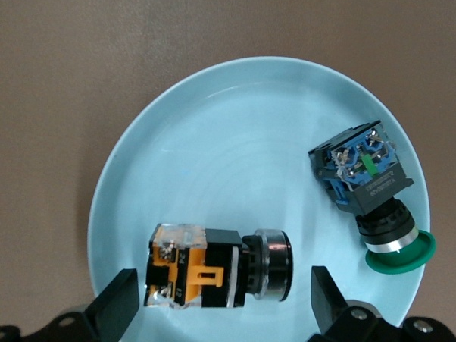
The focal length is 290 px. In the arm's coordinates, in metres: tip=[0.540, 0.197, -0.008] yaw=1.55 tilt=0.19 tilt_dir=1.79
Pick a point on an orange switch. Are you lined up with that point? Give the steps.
Orange switch: pixel (216, 269)
Where the gripper would land: (226, 274)
Gap right in the picture: about -0.007 m
Gap up in the picture: about 0.018 m
Picture right, in the arm's axes = (cos(yaw), sin(yaw)) = (cos(1.55), sin(1.55)) = (0.021, 1.000)
Picture up, in the arm's axes = (-sin(yaw), cos(yaw)) = (-1.000, 0.021)
Move = gap right * picture right + gap up * picture up = -0.007 * (0.021, 1.000) + 0.018 * (-1.000, 0.021) = (-0.018, -0.007) m
Goal = tip + move = (0.540, 0.197) + (-0.018, -0.007) = (0.522, 0.190) m
Length of the move = sqrt((-0.018)^2 + (-0.007)^2) = 0.019 m
Lined up (within 0.02 m)? 0.019 < 0.02, so yes
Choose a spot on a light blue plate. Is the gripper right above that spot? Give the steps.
Light blue plate: pixel (226, 144)
Where the gripper would land: (226, 274)
Gap right in the picture: about 0.002 m
Gap up in the picture: about 0.073 m
Picture right, in the arm's axes = (cos(yaw), sin(yaw)) = (cos(1.55), sin(1.55)) = (0.021, 1.000)
Picture up, in the arm's axes = (-sin(yaw), cos(yaw)) = (-1.000, 0.021)
Move = gap right * picture right + gap up * picture up = 0.002 * (0.021, 1.000) + 0.073 * (-1.000, 0.021) = (-0.073, 0.004) m
Goal = tip + move = (0.540, 0.197) + (-0.073, 0.004) = (0.467, 0.201) m
Length of the move = sqrt((-0.073)^2 + 0.004^2) = 0.073 m
Lined up (within 0.02 m)? 0.073 >= 0.02, so no
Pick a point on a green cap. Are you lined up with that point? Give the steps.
Green cap: pixel (401, 257)
Where the gripper would land: (226, 274)
Gap right in the picture: about 0.095 m
Gap up in the picture: about 0.010 m
Picture right, in the arm's axes = (cos(yaw), sin(yaw)) = (cos(1.55), sin(1.55)) = (0.021, 1.000)
Picture up, in the arm's axes = (-sin(yaw), cos(yaw)) = (-1.000, 0.021)
Move = gap right * picture right + gap up * picture up = 0.095 * (0.021, 1.000) + 0.010 * (-1.000, 0.021) = (-0.008, 0.095) m
Goal = tip + move = (0.540, 0.197) + (-0.008, 0.095) = (0.532, 0.292) m
Length of the move = sqrt((-0.008)^2 + 0.095^2) = 0.095 m
Lined up (within 0.02 m)? 0.095 >= 0.02, so no
